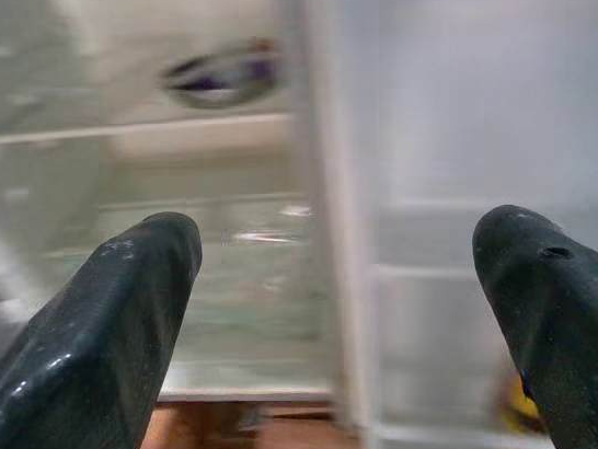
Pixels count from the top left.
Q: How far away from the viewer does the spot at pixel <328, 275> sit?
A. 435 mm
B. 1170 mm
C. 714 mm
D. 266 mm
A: A. 435 mm
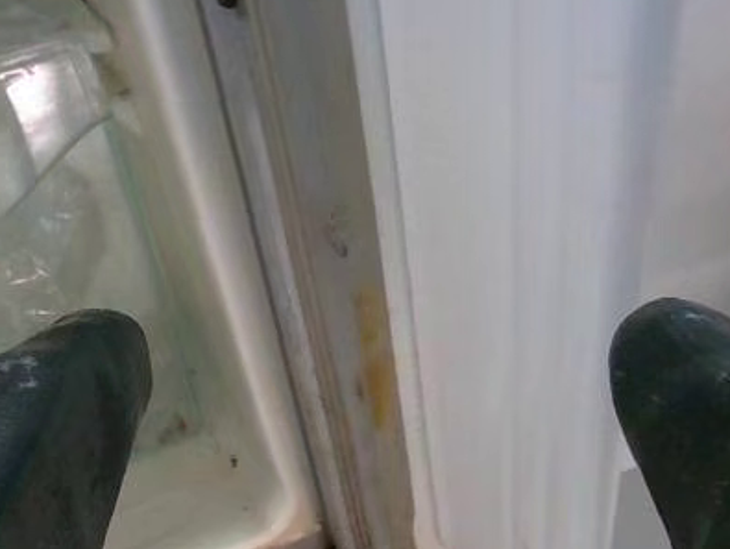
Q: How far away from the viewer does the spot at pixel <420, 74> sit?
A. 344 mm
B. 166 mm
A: B. 166 mm
